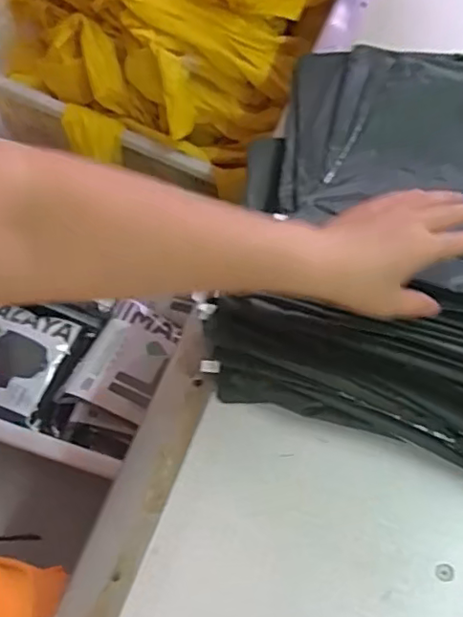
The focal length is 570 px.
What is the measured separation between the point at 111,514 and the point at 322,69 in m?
0.538

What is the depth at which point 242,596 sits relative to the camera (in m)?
0.428

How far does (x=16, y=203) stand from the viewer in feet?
0.962

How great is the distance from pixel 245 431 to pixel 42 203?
0.277 meters

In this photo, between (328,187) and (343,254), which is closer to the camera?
(343,254)

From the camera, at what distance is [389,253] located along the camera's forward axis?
0.409m

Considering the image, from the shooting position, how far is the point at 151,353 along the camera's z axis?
3.233ft

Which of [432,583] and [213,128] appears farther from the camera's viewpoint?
[213,128]

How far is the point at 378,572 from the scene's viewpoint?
0.437 meters

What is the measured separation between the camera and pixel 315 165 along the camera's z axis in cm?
61.3

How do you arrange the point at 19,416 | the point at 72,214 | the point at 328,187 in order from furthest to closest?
the point at 19,416 → the point at 328,187 → the point at 72,214

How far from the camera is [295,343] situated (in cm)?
48.5

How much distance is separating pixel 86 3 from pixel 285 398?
103.5 cm

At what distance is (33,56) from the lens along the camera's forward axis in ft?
4.814

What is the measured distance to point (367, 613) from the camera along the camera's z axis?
0.419 meters

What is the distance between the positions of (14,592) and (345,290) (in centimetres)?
37.9

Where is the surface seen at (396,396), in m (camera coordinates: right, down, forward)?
(0.137, 0.076, 0.469)

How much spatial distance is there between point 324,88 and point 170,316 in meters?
0.497

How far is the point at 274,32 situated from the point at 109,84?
33.4 cm

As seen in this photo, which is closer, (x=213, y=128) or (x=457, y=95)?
(x=457, y=95)

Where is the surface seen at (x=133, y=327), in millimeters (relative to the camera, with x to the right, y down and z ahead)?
(-171, 40, 1004)

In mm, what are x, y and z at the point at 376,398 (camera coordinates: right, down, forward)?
(122, 78, 474)

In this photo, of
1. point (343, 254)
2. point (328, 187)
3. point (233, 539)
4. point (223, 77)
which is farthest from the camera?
point (223, 77)
